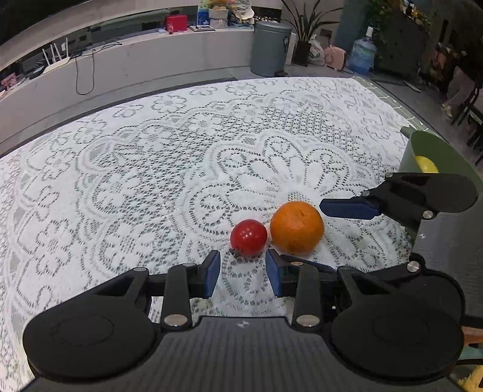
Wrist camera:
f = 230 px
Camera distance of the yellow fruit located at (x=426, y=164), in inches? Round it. 9 in
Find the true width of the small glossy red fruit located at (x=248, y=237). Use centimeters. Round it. 3 cm
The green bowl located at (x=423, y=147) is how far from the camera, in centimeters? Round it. 24 cm
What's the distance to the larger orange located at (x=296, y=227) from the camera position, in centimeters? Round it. 18 cm
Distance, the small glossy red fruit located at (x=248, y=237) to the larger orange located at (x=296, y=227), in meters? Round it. 0.04 m
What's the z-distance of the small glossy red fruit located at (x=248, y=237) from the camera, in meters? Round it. 0.18 m
